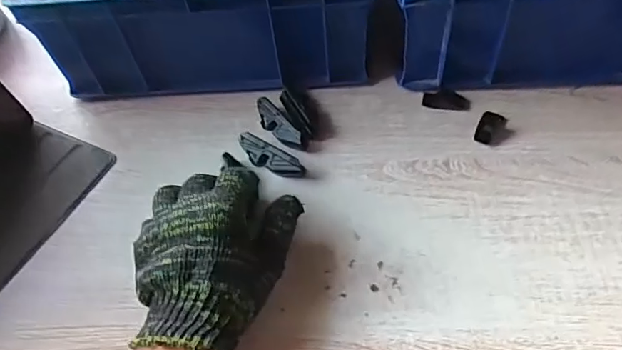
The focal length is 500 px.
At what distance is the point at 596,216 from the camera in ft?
1.38

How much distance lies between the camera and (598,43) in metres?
0.47

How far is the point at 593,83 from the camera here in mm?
507

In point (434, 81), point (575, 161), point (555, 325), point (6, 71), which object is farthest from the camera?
point (6, 71)

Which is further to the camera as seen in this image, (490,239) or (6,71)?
(6,71)

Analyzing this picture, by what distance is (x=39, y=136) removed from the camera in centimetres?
52.9

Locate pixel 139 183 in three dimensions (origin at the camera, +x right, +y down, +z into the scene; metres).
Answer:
(-0.165, 0.008, 0.484)

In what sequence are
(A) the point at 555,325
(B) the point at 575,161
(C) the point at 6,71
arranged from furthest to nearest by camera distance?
(C) the point at 6,71 > (B) the point at 575,161 > (A) the point at 555,325

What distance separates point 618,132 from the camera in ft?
1.54

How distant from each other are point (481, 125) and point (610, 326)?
203 mm

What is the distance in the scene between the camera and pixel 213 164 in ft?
1.58

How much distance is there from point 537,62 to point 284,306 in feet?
1.09

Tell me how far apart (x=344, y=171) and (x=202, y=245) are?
6.49 inches

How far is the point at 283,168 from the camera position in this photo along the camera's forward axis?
1.516ft

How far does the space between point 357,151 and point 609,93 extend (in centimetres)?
25.9

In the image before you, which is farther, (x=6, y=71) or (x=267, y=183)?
(x=6, y=71)

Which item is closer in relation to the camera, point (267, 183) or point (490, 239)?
point (490, 239)

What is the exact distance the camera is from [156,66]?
0.51 meters

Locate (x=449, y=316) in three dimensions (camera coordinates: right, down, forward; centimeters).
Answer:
(10.5, 10.7, 38.3)

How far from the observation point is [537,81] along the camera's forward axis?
50.3 centimetres

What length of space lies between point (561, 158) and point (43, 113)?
0.53 meters

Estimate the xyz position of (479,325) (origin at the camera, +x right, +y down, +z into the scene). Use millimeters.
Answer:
(126, 112, 376)

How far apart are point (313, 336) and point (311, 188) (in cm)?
13.2
